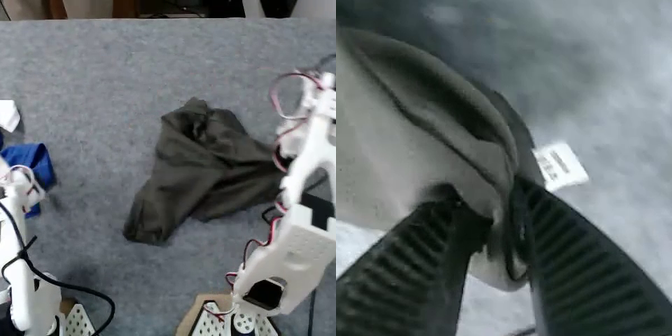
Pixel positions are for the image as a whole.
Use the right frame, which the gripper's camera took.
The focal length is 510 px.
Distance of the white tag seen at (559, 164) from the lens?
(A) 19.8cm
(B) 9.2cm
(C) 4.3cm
A
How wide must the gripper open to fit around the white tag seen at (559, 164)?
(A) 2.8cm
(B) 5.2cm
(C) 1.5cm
C
